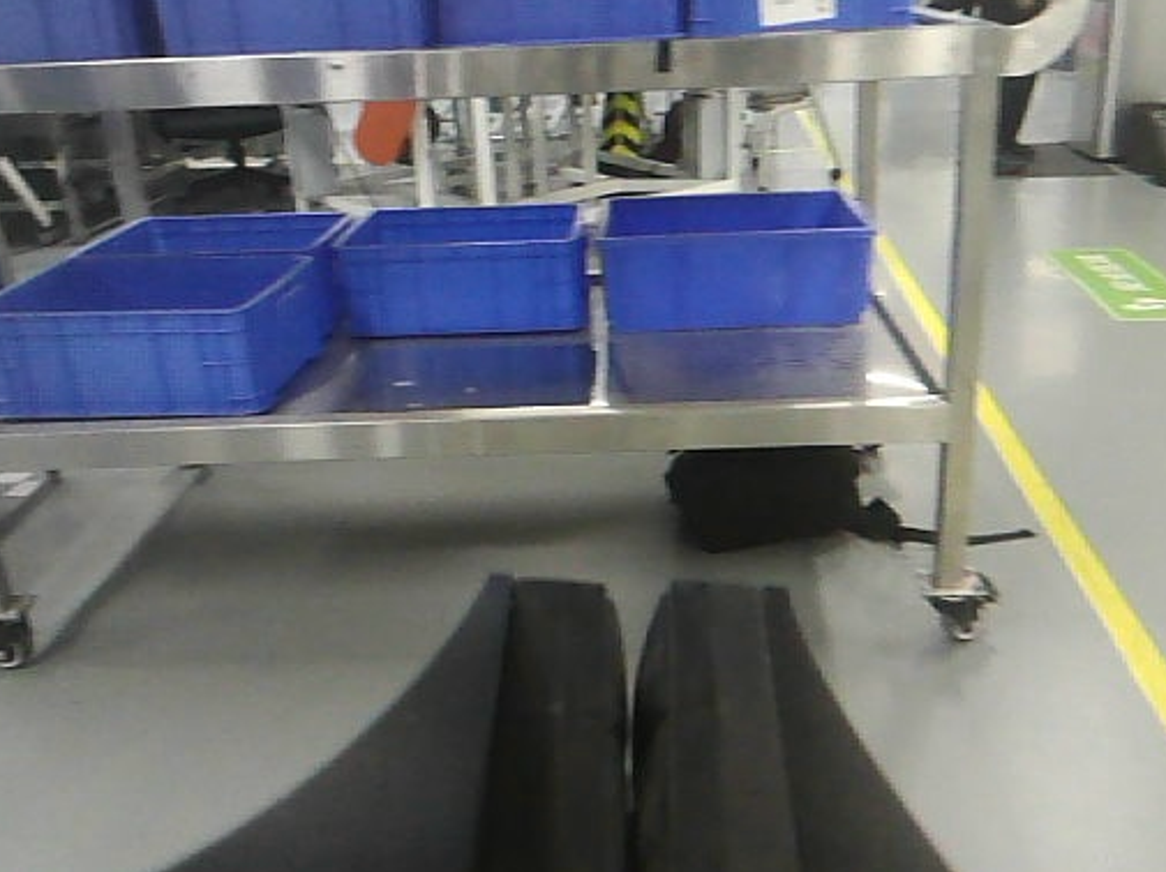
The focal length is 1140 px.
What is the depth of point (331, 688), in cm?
169.2
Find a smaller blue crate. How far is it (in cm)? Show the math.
Position in the image: (425, 271)
Edges: (338, 274), (585, 266)
Apparent size = √((585 − 338)² + (274 − 266)²) = 247 px
Physical size ≈ 42.2 cm
Depth = focal length × physical size / apparent size = 1140 × 42.2 / 247 = 194.8 cm
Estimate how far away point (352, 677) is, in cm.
171.5
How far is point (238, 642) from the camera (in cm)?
181.5
